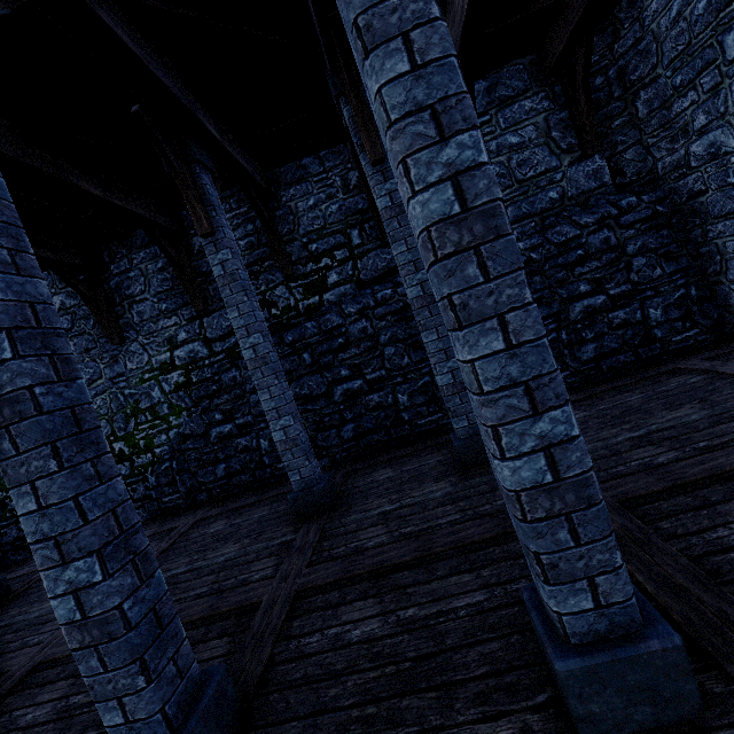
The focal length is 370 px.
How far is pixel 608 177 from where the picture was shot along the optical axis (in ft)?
22.0

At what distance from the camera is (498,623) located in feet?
7.86

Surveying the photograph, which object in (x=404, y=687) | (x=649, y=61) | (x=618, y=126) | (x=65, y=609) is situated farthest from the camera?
(x=618, y=126)

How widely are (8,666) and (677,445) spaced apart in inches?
294

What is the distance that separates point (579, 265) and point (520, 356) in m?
6.16

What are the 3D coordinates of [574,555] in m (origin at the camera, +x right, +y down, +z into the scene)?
(0.91, 0.83, 1.62)

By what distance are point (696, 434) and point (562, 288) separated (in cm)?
352

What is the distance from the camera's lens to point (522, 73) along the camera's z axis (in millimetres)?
6688

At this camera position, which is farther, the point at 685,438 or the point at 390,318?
the point at 390,318

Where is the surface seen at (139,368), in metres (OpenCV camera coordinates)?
(-5.02, 0.04, 8.09)

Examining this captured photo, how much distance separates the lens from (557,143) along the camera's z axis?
6730mm

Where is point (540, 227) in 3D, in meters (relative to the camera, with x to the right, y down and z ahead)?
(3.25, -2.61, 6.87)

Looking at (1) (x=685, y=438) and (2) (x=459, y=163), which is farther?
(1) (x=685, y=438)

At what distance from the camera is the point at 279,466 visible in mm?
7461

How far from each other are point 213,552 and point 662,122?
32.3 ft

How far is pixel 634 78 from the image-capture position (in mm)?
6297

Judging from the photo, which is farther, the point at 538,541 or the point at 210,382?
the point at 210,382

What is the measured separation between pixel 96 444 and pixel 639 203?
27.4 ft

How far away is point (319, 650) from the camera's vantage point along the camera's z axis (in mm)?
2711

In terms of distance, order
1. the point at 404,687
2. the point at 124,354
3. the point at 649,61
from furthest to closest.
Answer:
the point at 124,354 > the point at 649,61 > the point at 404,687

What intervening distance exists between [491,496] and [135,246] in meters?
8.40

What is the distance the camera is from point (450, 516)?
3887 mm

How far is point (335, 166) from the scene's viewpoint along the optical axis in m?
7.28
